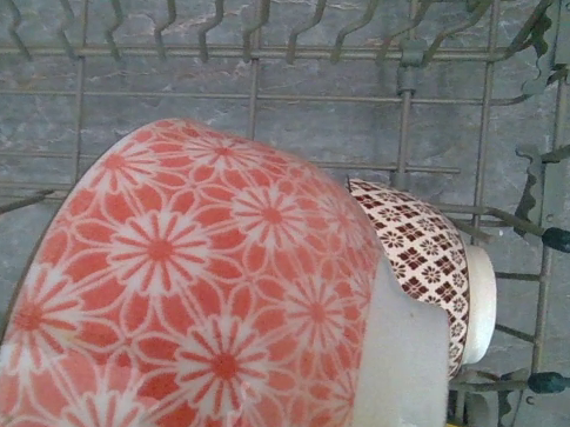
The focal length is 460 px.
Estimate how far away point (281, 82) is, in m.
0.31
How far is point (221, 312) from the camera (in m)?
0.06
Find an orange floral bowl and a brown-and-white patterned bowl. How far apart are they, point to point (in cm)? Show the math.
Orange floral bowl: pixel (207, 301), depth ≈ 6.2 cm
Brown-and-white patterned bowl: pixel (446, 272), depth ≈ 17.0 cm
Difference in the image plane ≈ 8.4 cm
Depth difference = 17.0 - 6.2 = 10.8 cm
Total distance = √(difference in the image plane² + depth difference²) = √(8.4² + 10.8²) = 13.7 cm
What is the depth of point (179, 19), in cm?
31.3
